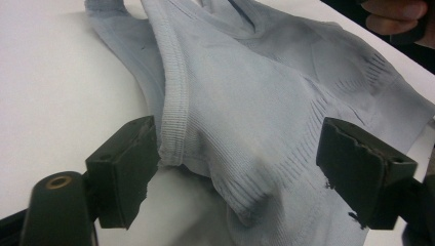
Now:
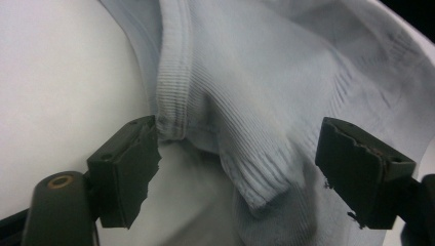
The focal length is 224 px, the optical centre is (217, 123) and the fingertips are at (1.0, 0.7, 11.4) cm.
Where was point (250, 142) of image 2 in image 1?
[234, 166]
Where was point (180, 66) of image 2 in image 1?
[179, 109]
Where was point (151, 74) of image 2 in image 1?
[157, 114]
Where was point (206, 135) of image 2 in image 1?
[199, 163]
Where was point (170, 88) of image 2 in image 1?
[172, 126]
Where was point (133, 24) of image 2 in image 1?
[141, 69]
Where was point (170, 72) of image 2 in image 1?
[172, 114]
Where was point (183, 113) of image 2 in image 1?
[181, 145]
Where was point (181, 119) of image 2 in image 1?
[179, 150]
